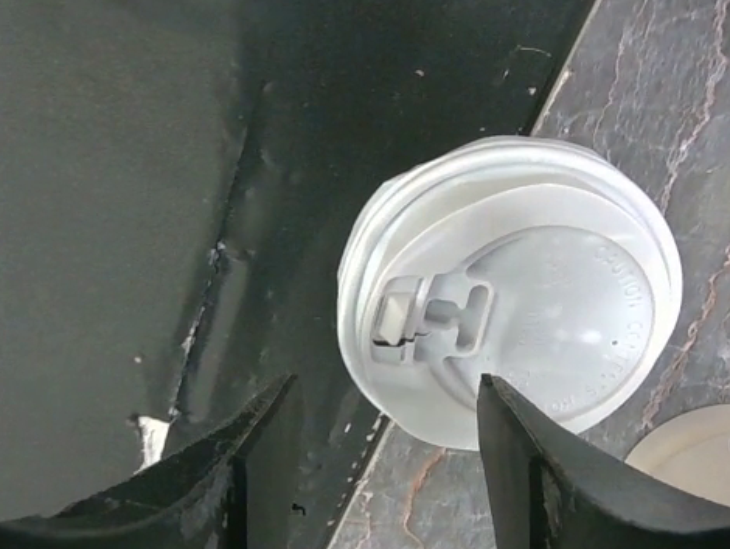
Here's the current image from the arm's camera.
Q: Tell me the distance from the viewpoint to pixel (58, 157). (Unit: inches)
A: Somewhere near 5.7 in.
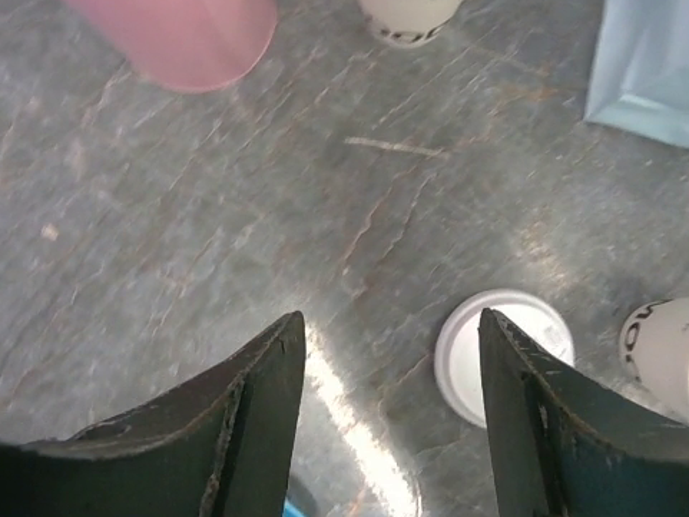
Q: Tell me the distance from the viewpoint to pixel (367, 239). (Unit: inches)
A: Somewhere near 14.7 in.
